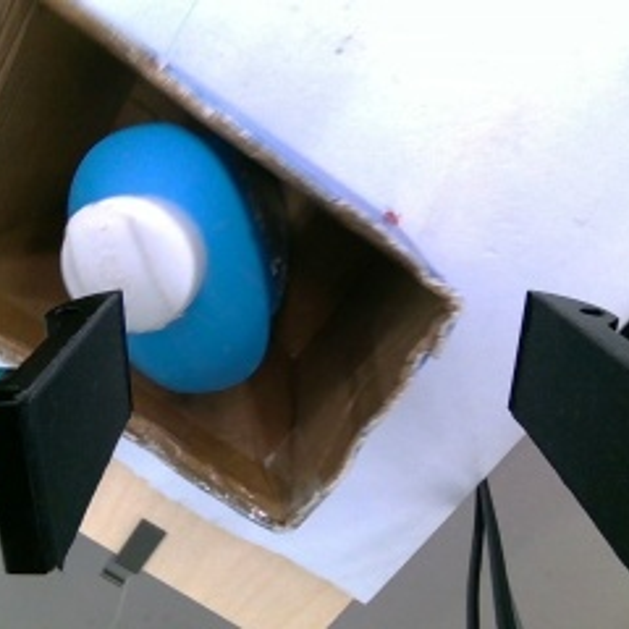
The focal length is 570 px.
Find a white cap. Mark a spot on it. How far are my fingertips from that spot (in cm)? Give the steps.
Where the fingertips would meet: pixel (321, 352), depth: about 11.4 cm
White cap: pixel (132, 252), depth: about 13.7 cm
Forward = object depth - fingertip depth = 13.7 - 11.4 = 2.3 cm
Right of the fingertips: about -4.3 cm
Down from the fingertips: about -2.2 cm
Straight-line distance = sqrt(forward^2 + right^2 + down^2) = sqrt(2.3^2 + (-4.3)^2 + (-2.2)^2) = 5.3 cm
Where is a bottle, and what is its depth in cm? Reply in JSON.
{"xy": [166, 234], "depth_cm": 13.5}
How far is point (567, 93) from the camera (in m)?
0.295
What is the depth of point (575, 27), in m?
0.287
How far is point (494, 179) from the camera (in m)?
0.310
